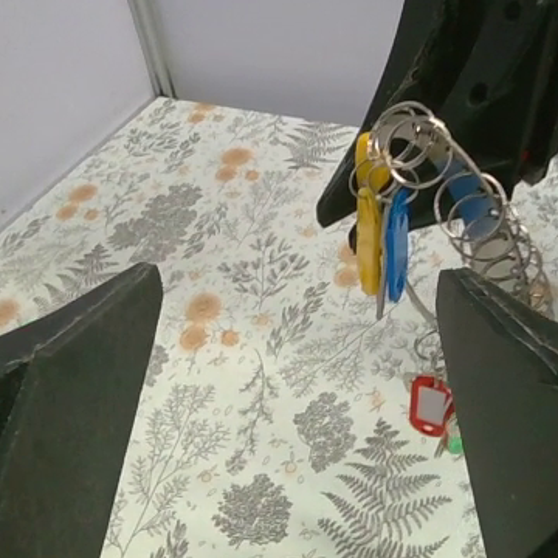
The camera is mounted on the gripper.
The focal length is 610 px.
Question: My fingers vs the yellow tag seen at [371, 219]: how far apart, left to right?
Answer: To line the gripper up with the yellow tag seen at [371, 219], it needs to move 1.0 inches right.

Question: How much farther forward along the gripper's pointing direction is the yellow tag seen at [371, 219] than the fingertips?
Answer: The forward distance from the fingertips along the approach axis to the yellow tag seen at [371, 219] is 2.2 inches.

